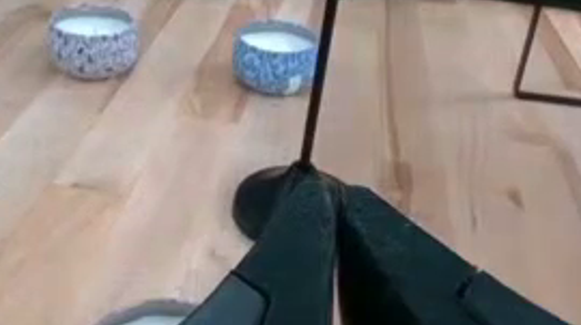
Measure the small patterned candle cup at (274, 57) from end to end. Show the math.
True span ≈ 5.6 cm
Opposite edges: (236, 53), (315, 62)
Apparent span = sqrt((315 - 236)^2 + (62 - 53)^2) = 80 px
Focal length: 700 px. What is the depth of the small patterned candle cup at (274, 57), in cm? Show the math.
Depth = focal length * true span / apparent span = 700 * 5.6 / 80 = 49.0 cm
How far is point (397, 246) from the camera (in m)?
0.08
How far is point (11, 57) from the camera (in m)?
0.51
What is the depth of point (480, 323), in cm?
6.4
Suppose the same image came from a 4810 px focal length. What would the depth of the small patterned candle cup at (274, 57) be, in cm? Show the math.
Depth = focal length * true span / apparent span = 4810 * 5.6 / 80 = 336.7 cm
